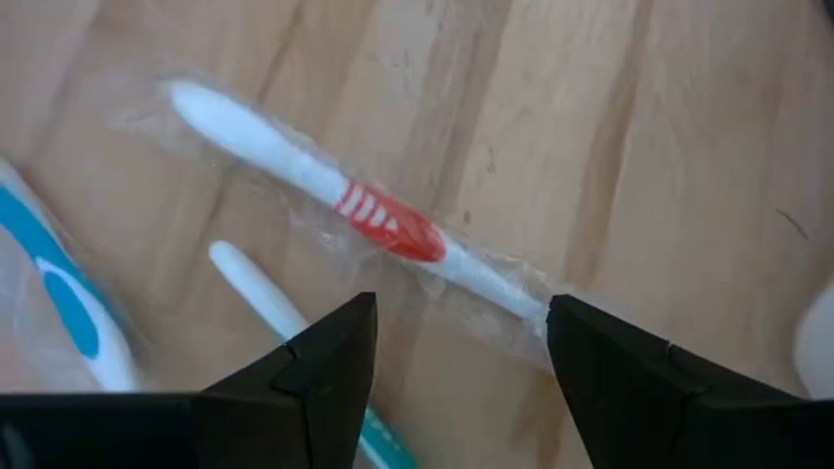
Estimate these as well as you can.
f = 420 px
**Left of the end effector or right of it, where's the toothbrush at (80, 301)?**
left

